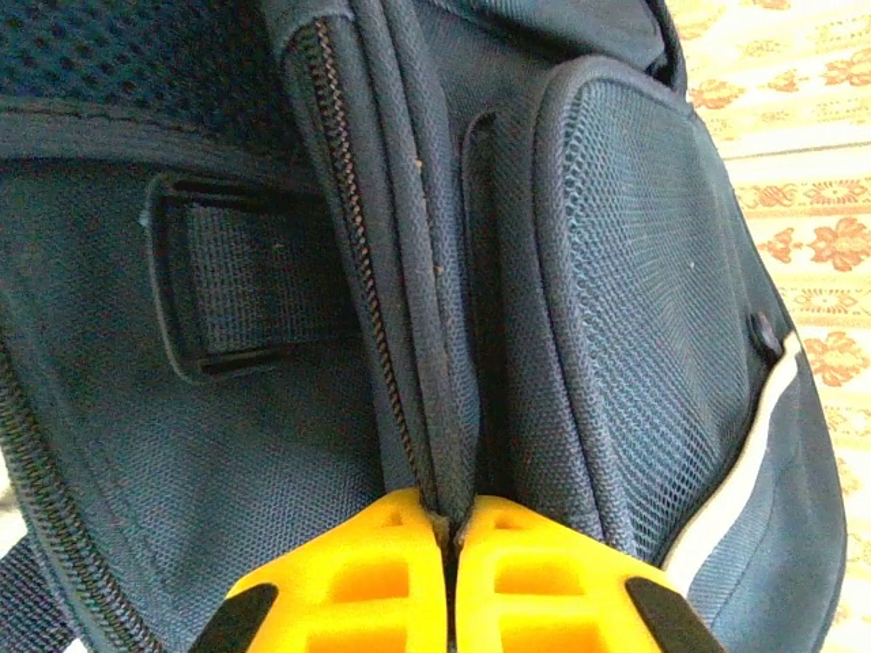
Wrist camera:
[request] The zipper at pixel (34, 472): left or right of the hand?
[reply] With the gripper as reference, the zipper at pixel (34, 472) sits to the left.
